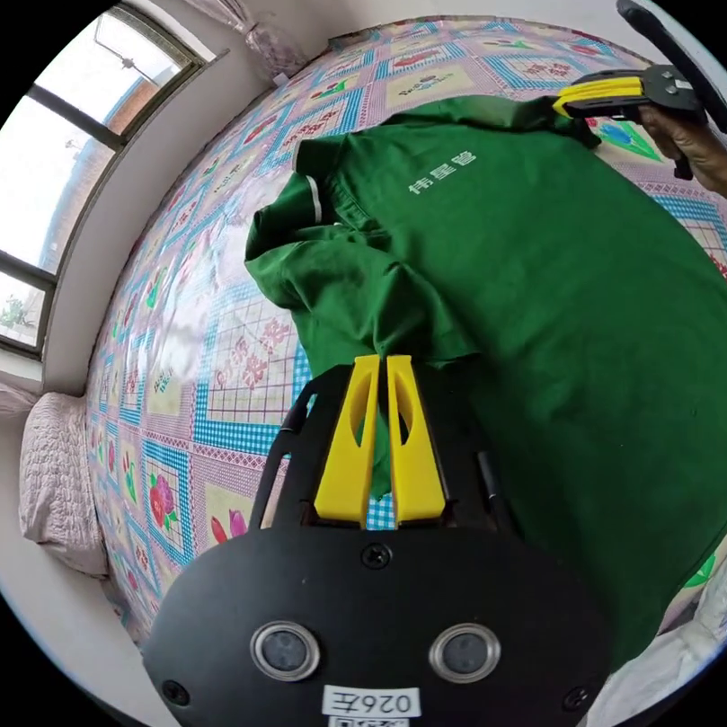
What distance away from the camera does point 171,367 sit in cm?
41.8

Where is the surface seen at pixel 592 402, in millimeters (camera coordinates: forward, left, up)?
(135, -166, -29)

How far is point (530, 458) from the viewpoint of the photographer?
0.154 meters

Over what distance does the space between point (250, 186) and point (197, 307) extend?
0.943 feet

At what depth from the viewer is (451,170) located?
0.228 m

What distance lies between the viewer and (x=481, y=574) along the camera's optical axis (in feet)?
0.130

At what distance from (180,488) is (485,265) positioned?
550mm

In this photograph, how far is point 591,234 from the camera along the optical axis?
15.0 cm

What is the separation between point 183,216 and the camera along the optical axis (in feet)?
2.109

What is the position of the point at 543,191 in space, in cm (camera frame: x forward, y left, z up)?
(17.7, -17.7, 17.4)

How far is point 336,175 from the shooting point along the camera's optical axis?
29.1 centimetres

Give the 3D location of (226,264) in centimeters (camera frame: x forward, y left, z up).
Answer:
(39.4, 24.6, 17.3)

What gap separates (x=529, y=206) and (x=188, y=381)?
531mm

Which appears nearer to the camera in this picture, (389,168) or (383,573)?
(383,573)

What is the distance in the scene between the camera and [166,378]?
0.422 m

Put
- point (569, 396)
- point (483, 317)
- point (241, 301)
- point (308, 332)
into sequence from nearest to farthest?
point (569, 396), point (483, 317), point (308, 332), point (241, 301)

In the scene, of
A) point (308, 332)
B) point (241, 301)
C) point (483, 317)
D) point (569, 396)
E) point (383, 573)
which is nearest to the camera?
point (383, 573)

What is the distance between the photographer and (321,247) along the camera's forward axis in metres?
0.224

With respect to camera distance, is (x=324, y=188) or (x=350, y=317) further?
(x=324, y=188)

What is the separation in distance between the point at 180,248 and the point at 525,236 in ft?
2.566

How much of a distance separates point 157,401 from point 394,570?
587mm

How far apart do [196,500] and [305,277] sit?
0.382 m

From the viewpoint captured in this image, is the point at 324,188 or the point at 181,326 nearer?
the point at 324,188
